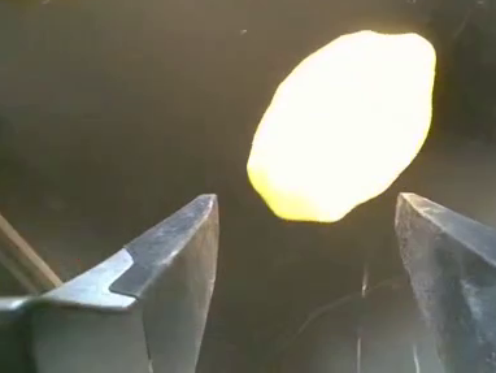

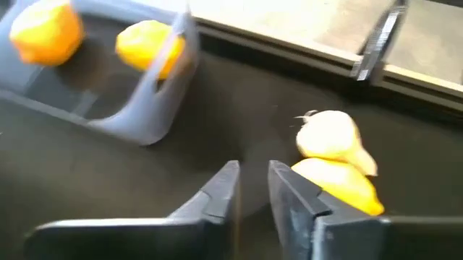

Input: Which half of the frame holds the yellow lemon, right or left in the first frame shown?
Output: right
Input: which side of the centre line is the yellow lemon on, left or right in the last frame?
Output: left
